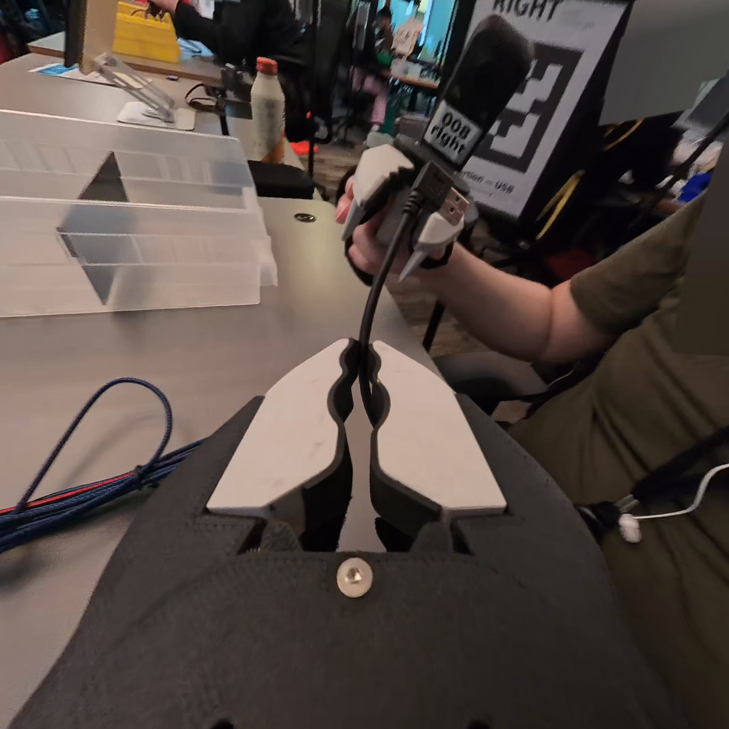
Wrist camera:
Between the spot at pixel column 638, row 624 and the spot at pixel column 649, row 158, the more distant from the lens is the spot at pixel column 649, row 158.
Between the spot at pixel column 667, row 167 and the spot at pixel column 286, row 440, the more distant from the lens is the spot at pixel column 667, row 167.
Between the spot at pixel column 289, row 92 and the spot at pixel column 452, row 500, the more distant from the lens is the spot at pixel column 289, row 92.
